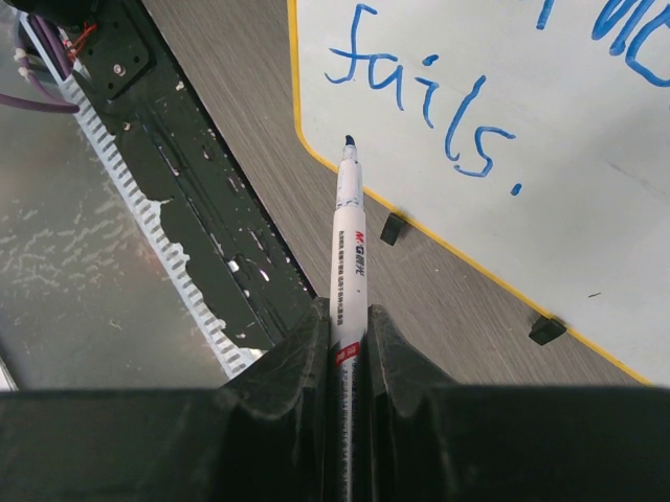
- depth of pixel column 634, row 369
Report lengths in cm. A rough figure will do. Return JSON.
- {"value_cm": 30}
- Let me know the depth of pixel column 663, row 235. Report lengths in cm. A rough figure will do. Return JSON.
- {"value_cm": 21}
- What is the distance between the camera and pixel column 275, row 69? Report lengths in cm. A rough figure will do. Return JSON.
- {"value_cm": 40}
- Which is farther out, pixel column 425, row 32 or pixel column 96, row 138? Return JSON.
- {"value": "pixel column 96, row 138"}
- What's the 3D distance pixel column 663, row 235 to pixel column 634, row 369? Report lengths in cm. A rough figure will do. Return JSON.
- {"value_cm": 14}
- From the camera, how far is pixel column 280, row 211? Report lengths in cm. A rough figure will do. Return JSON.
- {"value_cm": 42}
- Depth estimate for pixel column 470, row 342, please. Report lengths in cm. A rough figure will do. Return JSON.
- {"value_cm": 38}
